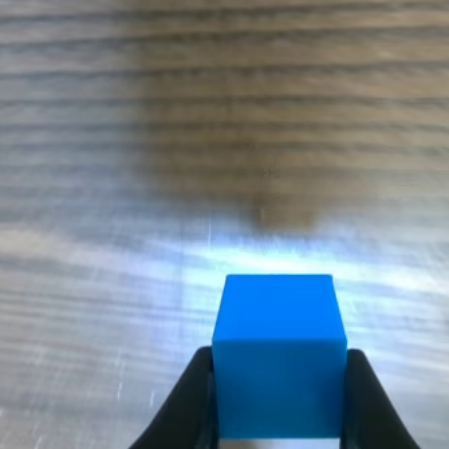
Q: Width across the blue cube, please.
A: I'd estimate 2.5 cm.
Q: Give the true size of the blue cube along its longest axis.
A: Looks like 3.6 cm.
